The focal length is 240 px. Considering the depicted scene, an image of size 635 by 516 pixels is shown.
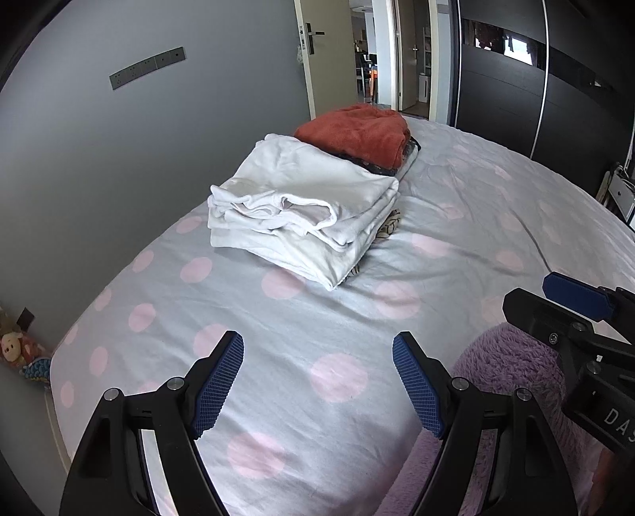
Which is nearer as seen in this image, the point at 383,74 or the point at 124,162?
the point at 124,162

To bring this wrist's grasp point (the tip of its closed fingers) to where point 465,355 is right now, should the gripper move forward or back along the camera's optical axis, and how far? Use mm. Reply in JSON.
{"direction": "forward", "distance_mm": 35}

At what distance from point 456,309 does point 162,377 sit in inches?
18.21

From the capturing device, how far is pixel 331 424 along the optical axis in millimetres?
249

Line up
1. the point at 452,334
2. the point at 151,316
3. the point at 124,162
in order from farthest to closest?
the point at 124,162
the point at 151,316
the point at 452,334

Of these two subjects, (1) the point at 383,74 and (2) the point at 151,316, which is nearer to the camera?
(2) the point at 151,316

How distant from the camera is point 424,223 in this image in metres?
0.469

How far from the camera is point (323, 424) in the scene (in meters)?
0.249

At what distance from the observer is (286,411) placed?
0.264 metres

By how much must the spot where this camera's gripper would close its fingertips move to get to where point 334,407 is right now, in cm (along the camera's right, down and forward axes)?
(2.1, 13.0, 13.1)

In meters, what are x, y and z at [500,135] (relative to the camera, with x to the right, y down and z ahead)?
(1.409, -1.040, 1.274)

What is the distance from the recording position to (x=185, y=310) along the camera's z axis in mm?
373

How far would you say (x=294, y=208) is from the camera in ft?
0.973

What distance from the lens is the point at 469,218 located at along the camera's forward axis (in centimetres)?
47.6

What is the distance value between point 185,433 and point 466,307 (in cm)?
38.5

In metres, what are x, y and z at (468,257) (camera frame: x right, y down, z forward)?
(0.280, -0.024, 0.393)

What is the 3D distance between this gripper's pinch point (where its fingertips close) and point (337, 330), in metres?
0.207

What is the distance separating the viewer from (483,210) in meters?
0.493

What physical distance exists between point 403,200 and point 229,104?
4.348ft

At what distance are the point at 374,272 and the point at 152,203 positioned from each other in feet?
4.364

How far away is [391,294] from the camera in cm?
35.9

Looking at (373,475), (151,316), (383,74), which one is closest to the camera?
(373,475)

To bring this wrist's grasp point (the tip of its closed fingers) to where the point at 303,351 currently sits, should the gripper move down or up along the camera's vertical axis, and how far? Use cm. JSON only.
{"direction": "down", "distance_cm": 7.4}

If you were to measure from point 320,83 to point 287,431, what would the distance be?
77.24 inches

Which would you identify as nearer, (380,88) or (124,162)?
(124,162)

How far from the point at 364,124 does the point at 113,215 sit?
4.298 feet

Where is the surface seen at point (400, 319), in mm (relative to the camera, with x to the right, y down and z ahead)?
(118, 69, 330)
